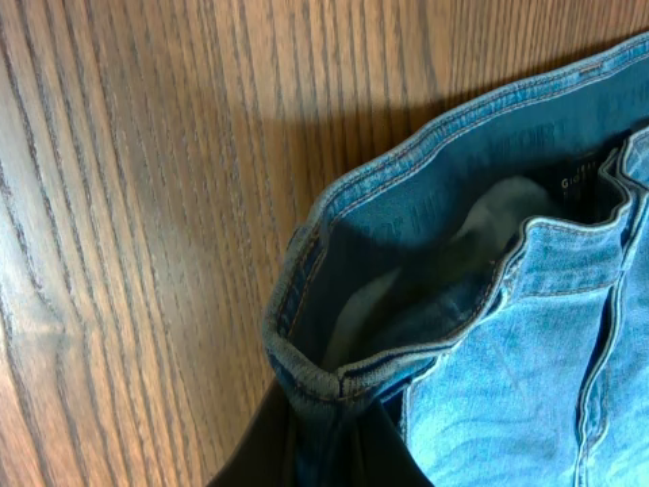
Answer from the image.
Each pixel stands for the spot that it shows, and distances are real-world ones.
The distance of pixel (x=291, y=213) from pixel (x=125, y=391) is about 99 millimetres.
Pixel (x=125, y=391) appears at a camera distance of 178 millimetres.
Pixel (x=215, y=288) is at a depth of 173 millimetres.
From pixel (x=415, y=248) to pixel (x=598, y=200) it is 97 millimetres.
